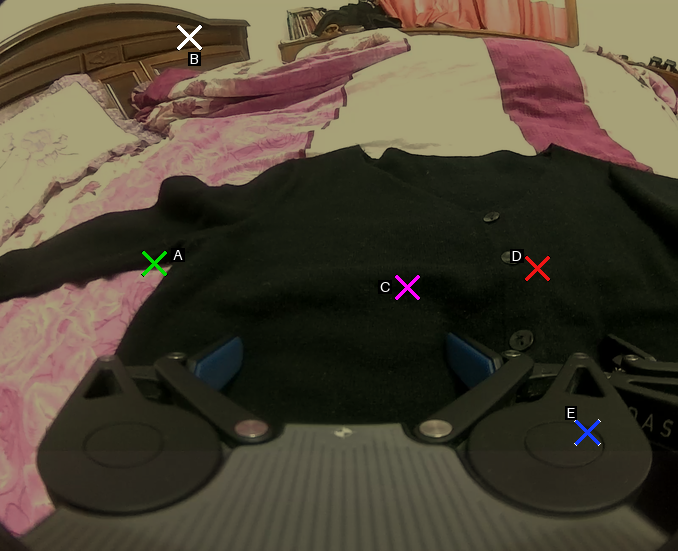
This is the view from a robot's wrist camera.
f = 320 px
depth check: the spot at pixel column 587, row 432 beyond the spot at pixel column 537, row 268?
No
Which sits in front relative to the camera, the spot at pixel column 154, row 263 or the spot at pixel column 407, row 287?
Looking at the spot at pixel column 154, row 263 and the spot at pixel column 407, row 287, what sits nearer the lens is the spot at pixel column 407, row 287.
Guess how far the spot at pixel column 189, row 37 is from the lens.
From the lens, the spot at pixel column 189, row 37 is about 117.4 cm away.
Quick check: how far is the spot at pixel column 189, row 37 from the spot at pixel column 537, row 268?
Taking depth into account, the spot at pixel column 189, row 37 and the spot at pixel column 537, row 268 are 178.7 cm apart.
